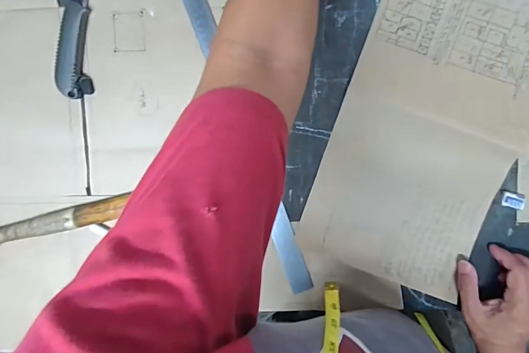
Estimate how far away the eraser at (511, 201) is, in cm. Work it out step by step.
Endpoints: (501, 198), (525, 204)
True size ≈ 3.1 cm
Size in pixels = √((525 - 501)² + (204 - 198)²) = 25 px
Focal length ≈ 340 px
Depth = focal length × true size / size in pixels = 340 × 3.1 / 25 = 42.2 cm
